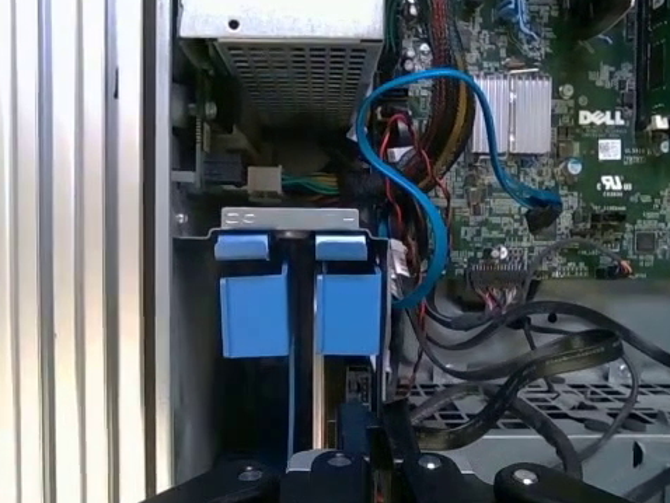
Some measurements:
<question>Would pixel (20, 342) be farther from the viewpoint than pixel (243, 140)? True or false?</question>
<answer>true</answer>
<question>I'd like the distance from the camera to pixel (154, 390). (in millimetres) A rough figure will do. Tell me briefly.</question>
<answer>The distance between the lens and pixel (154, 390) is 166 mm.</answer>
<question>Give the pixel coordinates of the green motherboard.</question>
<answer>(607, 139)</answer>
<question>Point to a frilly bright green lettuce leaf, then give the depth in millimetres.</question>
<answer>The camera can't see the frilly bright green lettuce leaf from here.</answer>
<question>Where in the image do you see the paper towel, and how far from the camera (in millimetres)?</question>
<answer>I can't see the paper towel here.</answer>
